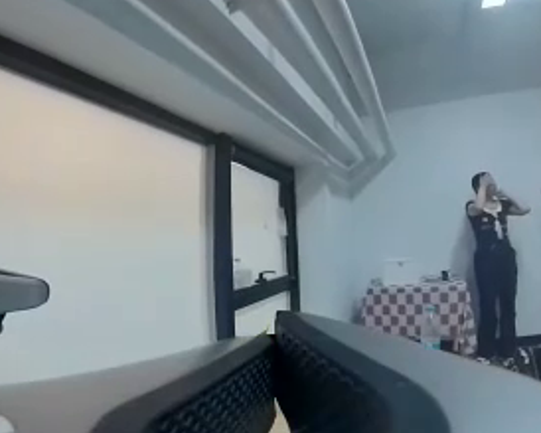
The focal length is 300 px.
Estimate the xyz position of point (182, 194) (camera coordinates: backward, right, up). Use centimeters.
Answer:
(-135.8, -41.1, 9.8)

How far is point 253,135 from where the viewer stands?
1566mm

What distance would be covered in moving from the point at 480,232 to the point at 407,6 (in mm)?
1995

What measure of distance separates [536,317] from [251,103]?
9.197 ft

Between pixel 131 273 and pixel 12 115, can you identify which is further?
pixel 131 273

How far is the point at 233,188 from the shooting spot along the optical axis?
1.694 m

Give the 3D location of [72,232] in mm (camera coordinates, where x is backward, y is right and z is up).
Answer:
(-890, -657, -65)

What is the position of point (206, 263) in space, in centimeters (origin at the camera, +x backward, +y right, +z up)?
(-148.3, -32.2, -24.1)

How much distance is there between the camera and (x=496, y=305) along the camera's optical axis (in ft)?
6.593

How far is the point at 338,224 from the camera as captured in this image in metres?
2.425

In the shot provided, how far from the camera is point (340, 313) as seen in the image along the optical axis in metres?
2.361

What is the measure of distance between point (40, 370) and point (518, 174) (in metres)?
3.249

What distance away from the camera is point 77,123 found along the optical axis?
2.935 feet

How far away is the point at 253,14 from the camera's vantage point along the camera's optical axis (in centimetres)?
92.8

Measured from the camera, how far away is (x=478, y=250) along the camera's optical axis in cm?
210.2

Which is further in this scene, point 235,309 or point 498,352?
point 498,352

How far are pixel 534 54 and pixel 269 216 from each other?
288.6 centimetres

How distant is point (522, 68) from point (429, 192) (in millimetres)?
1516

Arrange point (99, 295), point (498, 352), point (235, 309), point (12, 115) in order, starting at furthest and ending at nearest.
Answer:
point (498, 352) → point (235, 309) → point (99, 295) → point (12, 115)

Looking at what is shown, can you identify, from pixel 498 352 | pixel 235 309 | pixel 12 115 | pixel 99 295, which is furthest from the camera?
pixel 498 352

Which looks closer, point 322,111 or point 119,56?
point 119,56

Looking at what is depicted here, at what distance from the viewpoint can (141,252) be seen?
45.17 inches

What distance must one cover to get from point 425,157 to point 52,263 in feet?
9.076
